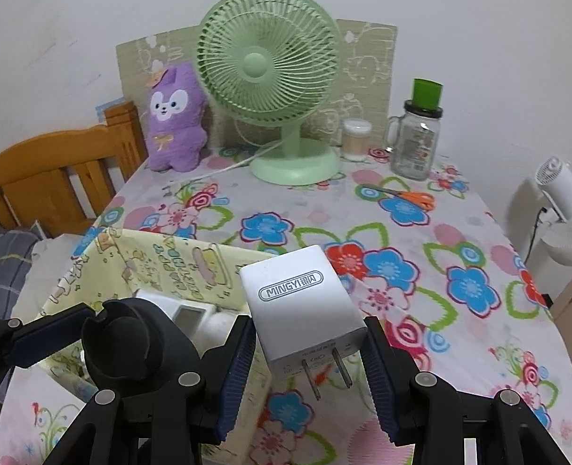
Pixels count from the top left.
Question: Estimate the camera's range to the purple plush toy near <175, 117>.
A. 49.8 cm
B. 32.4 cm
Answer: A

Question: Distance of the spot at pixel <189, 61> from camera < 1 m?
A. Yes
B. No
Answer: A

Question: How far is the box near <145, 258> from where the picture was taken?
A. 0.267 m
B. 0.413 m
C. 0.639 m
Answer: A

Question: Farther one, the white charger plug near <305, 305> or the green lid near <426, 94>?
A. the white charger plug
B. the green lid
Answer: B

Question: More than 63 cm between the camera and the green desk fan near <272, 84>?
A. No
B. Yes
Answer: A

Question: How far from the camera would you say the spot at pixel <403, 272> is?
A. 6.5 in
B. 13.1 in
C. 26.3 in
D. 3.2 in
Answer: B

